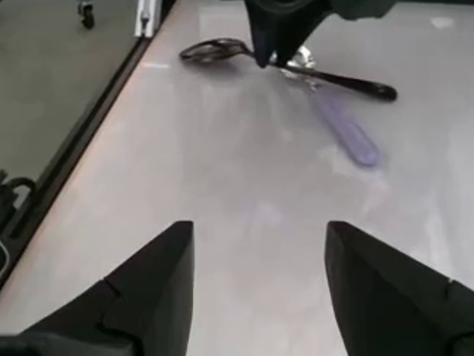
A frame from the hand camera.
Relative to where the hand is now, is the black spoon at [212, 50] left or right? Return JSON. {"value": "left"}
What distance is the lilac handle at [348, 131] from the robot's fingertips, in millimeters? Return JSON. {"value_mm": 278}
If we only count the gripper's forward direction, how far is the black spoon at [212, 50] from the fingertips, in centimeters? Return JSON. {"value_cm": 37.2}
